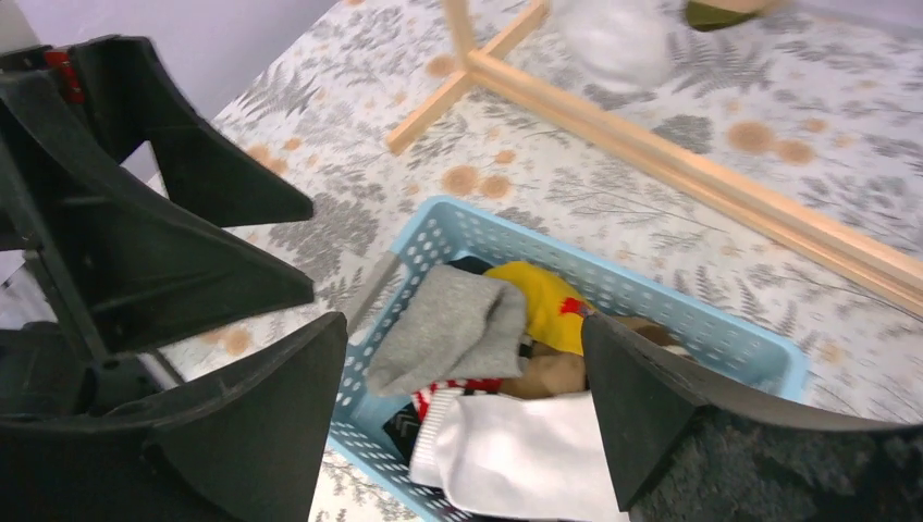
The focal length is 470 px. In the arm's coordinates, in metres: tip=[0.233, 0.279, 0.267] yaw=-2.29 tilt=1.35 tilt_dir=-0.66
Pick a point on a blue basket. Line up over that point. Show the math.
Blue basket: pixel (453, 231)
Spot straight below the gripper: (532, 420)
Error right in the picture ≈ -0.064 m
Error up in the picture ≈ 0.171 m
Picture right, in the arm's axes = (cos(yaw), sin(yaw)) = (cos(-2.29), sin(-2.29)) = (-0.659, -0.752)
Picture up, in the arm's axes = (-sin(yaw), cos(yaw)) = (0.752, -0.659)
Move = error right × picture right + error up × picture up = -0.064 × (-0.659, -0.752) + 0.171 × (0.752, -0.659) = (0.171, -0.065) m
Target = tip + move = (0.233, 0.279) + (0.171, -0.065) = (0.404, 0.214) m
Length of the move = √(0.171² + (-0.065)²) = 0.183 m
Lined up to begin with (within 0.02 m)? 0.183 ≥ 0.02, so no
